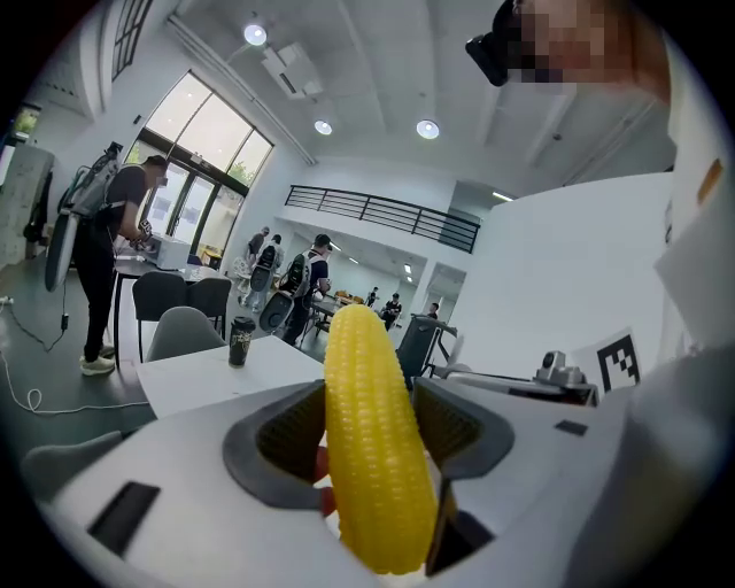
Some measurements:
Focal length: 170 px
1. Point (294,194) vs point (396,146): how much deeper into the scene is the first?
Just about 3.7 ft.
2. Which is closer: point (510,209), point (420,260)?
Point (510,209) is in front.
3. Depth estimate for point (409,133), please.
Somewhere near 12.8 ft.
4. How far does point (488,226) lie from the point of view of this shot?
The depth is 10.5 ft.
